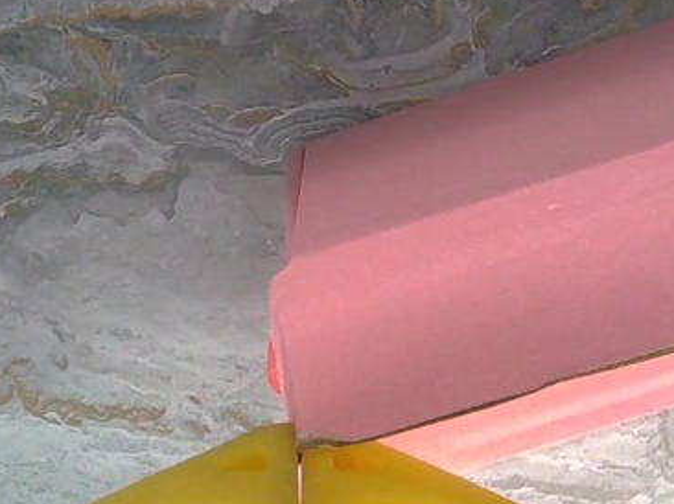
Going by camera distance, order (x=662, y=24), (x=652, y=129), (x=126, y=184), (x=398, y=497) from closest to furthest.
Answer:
(x=398, y=497), (x=652, y=129), (x=662, y=24), (x=126, y=184)

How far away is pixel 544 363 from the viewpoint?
0.089m

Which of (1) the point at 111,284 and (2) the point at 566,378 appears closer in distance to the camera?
(2) the point at 566,378

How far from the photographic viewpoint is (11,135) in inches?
8.81

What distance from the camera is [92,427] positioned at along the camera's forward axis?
9.69 inches

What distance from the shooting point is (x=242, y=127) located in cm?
22.4

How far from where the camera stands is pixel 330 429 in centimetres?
8.7

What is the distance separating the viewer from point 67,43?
218 millimetres

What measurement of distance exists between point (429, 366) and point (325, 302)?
1.8cm

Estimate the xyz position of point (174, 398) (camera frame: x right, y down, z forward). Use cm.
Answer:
(-5.5, 4.9, 24.4)

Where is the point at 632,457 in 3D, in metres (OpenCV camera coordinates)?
(0.097, 0.067, 0.249)

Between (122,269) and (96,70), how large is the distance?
65 millimetres

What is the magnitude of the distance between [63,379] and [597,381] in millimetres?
198

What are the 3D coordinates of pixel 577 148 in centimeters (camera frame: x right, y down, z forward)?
(3.9, -1.7, 11.8)

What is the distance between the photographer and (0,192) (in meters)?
0.228

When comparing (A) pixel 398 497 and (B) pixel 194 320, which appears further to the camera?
(B) pixel 194 320

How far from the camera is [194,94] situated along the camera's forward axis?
0.728ft

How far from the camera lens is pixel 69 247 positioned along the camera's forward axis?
0.232 m

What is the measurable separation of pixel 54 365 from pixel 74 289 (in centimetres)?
2.8

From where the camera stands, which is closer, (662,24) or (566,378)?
(566,378)

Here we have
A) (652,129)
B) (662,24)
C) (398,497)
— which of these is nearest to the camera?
(398,497)

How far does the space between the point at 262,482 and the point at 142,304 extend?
0.171 meters

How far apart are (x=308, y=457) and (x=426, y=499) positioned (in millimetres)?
15
